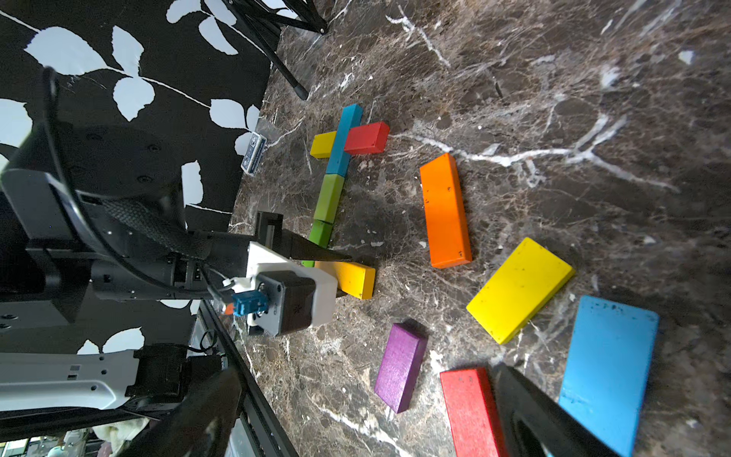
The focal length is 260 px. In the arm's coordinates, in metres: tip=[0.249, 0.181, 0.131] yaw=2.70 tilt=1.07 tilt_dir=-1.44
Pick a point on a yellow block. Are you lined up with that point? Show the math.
Yellow block: at (534, 273)
Spot straight below the gripper: (481, 365)
Error right in the image: about 0.042 m
Error up in the image: about 0.050 m
Image right, in the arm's axes = (cos(yaw), sin(yaw)) = (cos(2.70), sin(2.70)) = (-0.904, 0.427)
Image up, in the arm's axes = (-sin(yaw), cos(yaw)) = (-0.427, -0.904)
Move = error right * image right + error up * image up = 0.042 * (-0.904, 0.427) + 0.050 * (-0.427, -0.904) = (-0.059, -0.027) m
Goal = tip + move = (0.249, 0.181) + (-0.059, -0.027) = (0.190, 0.154) m
Length of the move = sqrt((-0.059)^2 + (-0.027)^2) = 0.065 m
Lined up (within 0.02 m)? 0.065 >= 0.02, so no
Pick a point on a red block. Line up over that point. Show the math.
Red block: at (465, 384)
Spot straight below the gripper: (481, 365)
Error right in the image: about -0.011 m
Error up in the image: about -0.012 m
Image right, in the arm's axes = (cos(yaw), sin(yaw)) = (cos(2.70), sin(2.70)) = (-0.904, 0.427)
Image up, in the arm's axes = (-sin(yaw), cos(yaw)) = (-0.427, -0.904)
Move = error right * image right + error up * image up = -0.011 * (-0.904, 0.427) + (-0.012) * (-0.427, -0.904) = (0.015, 0.006) m
Goal = tip + move = (0.249, 0.181) + (0.015, 0.006) = (0.264, 0.187) m
Length of the move = sqrt(0.015^2 + 0.006^2) = 0.016 m
Lined up before the move (within 0.02 m)? 0.016 < 0.02, so yes
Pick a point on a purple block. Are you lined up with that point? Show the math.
Purple block: at (399, 364)
Spot straight below the gripper: (481, 365)
Error right in the image: about -0.066 m
Error up in the image: about -0.003 m
Image right, in the arm's axes = (cos(yaw), sin(yaw)) = (cos(2.70), sin(2.70)) = (-0.904, 0.427)
Image up, in the arm's axes = (-sin(yaw), cos(yaw)) = (-0.427, -0.904)
Move = error right * image right + error up * image up = -0.066 * (-0.904, 0.427) + (-0.003) * (-0.427, -0.904) = (0.061, -0.025) m
Goal = tip + move = (0.249, 0.181) + (0.061, -0.025) = (0.310, 0.156) m
Length of the move = sqrt(0.061^2 + (-0.025)^2) = 0.066 m
Lined up (within 0.02 m)? 0.066 >= 0.02, so no
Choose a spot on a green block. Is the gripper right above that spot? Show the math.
Green block: at (331, 189)
Spot straight below the gripper: (481, 365)
Error right in the image: about -0.162 m
Error up in the image: about 0.186 m
Image right, in the arm's axes = (cos(yaw), sin(yaw)) = (cos(2.70), sin(2.70)) = (-0.904, 0.427)
Image up, in the arm's axes = (-sin(yaw), cos(yaw)) = (-0.427, -0.904)
Move = error right * image right + error up * image up = -0.162 * (-0.904, 0.427) + 0.186 * (-0.427, -0.904) = (0.067, -0.237) m
Goal = tip + move = (0.249, 0.181) + (0.067, -0.237) = (0.316, -0.056) m
Length of the move = sqrt(0.067^2 + (-0.237)^2) = 0.246 m
Lined up (within 0.02 m)? 0.246 >= 0.02, so no
